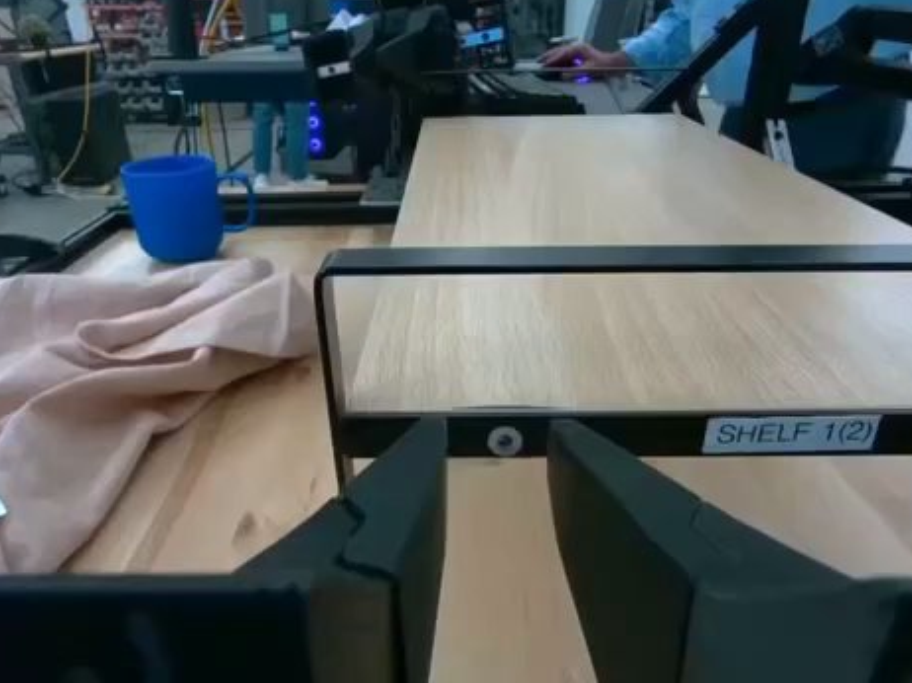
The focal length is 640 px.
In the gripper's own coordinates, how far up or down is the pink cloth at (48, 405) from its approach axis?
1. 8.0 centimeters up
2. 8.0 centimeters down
2
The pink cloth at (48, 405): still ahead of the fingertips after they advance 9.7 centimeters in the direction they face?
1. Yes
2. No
1
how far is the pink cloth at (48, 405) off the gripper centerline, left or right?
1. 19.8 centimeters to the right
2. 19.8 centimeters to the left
2
